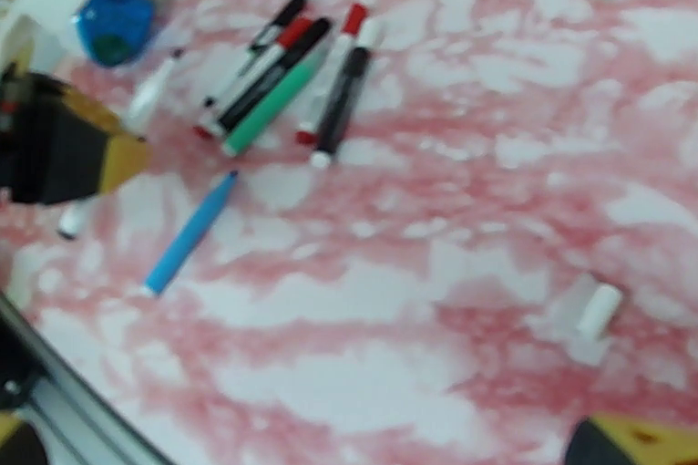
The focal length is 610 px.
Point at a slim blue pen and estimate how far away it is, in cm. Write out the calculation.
Location: (207, 213)
Edge pixels: (150, 291), (237, 171)
Span in the image = sqrt((237 - 150)^2 + (291 - 171)^2) = 148 px
Physical span: about 11.8 cm
Distance = focal length * physical span / span in the image = 610 * 11.8 / 148 = 48.6 cm
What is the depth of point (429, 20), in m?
0.498
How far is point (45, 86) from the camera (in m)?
0.331
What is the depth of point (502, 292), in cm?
35.0
